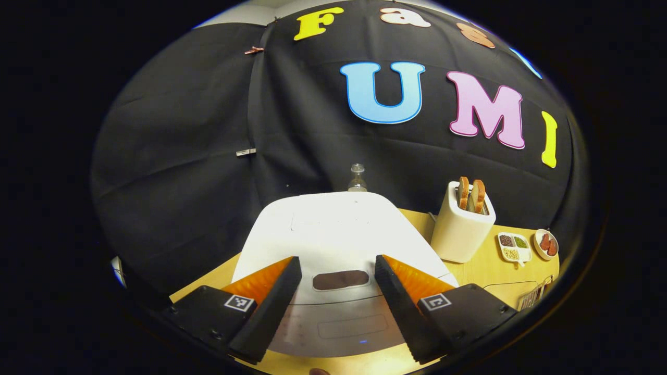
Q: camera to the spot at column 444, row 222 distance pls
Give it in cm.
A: Roughly 33.2 centimeters
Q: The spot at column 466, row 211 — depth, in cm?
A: Roughly 26.8 centimeters
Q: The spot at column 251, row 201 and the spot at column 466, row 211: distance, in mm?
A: Roughly 947 millimeters
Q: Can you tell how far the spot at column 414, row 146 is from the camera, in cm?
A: Roughly 51.9 centimeters
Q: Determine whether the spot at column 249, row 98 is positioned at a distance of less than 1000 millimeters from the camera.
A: Yes
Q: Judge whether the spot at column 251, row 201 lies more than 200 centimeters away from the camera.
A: No
